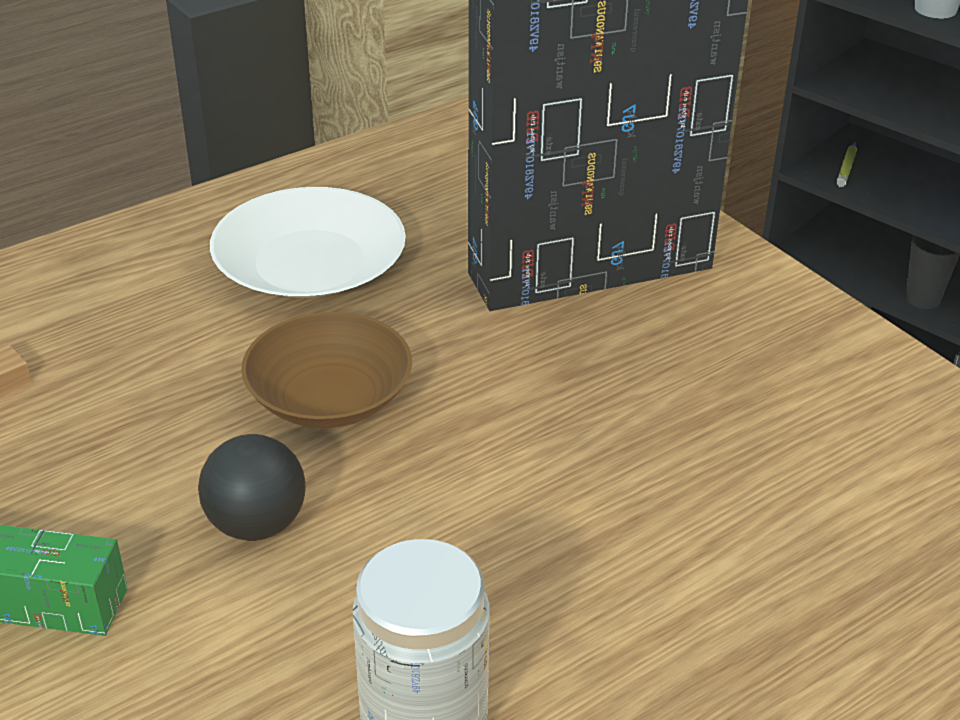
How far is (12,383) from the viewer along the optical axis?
1010mm

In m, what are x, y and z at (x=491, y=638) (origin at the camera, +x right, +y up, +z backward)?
(0.007, -0.165, -0.841)

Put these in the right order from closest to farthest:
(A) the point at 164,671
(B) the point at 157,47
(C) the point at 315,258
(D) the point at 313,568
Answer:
(A) the point at 164,671
(D) the point at 313,568
(C) the point at 315,258
(B) the point at 157,47

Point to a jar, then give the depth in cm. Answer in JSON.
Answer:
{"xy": [422, 634], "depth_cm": 70.4}

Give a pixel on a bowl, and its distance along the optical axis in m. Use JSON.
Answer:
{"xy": [327, 368], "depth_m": 1.030}

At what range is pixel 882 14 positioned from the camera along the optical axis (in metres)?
2.062

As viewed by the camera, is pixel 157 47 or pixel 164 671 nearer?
pixel 164 671

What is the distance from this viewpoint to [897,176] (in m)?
2.318

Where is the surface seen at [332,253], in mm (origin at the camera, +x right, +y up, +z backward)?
(-119, 86, -1144)

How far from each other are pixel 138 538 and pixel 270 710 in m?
0.166

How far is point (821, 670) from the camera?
2.703ft

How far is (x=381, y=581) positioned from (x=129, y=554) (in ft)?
0.770

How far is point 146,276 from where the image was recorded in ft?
3.689

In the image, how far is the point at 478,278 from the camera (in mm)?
1103

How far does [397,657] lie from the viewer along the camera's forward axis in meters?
0.715

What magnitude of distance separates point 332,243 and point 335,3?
3.748 ft

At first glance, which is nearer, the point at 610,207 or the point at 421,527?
the point at 421,527

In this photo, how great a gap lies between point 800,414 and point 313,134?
158.3 centimetres

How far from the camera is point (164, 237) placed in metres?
1.168
